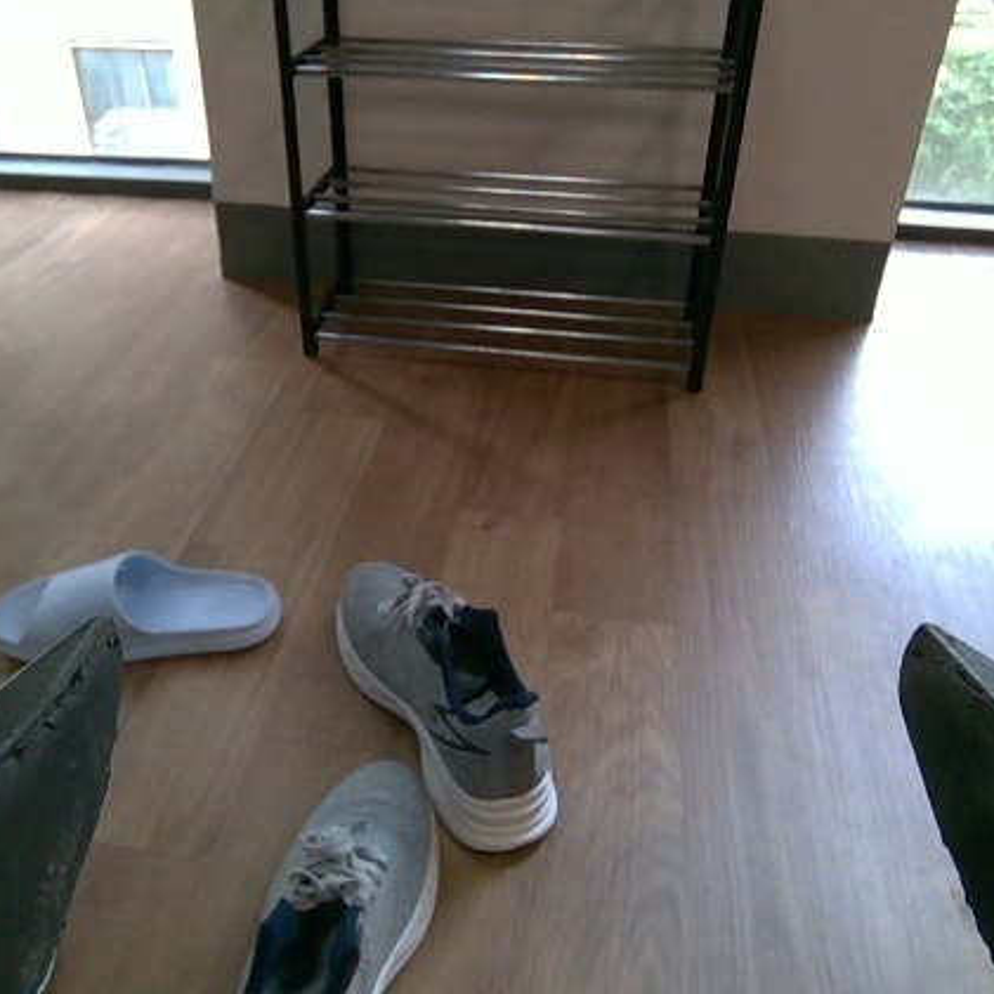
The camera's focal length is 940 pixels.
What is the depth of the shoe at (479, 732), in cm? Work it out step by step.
True span ≈ 24.5 cm
Edges: (369, 562), (545, 833)
Span in pixels = √((545 − 369)² + (833 − 562)²) = 323 px
Distance from the camera = focal length × true span / span in pixels = 940 × 24.5 / 323 = 71.3 cm
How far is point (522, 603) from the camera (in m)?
0.841
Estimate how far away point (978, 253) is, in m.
1.539
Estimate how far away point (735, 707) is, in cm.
74.2
